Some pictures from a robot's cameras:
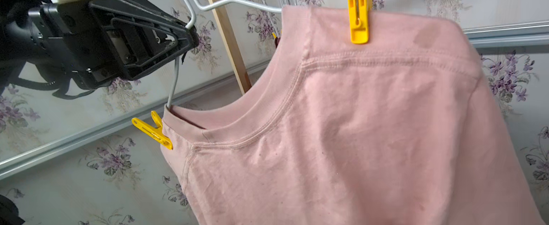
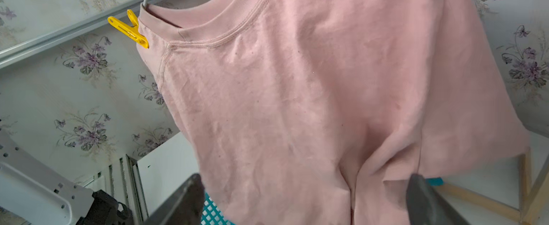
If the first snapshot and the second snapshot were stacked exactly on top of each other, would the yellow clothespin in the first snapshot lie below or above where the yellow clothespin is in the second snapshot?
Below
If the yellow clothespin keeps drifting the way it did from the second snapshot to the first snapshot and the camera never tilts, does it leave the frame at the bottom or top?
Bottom
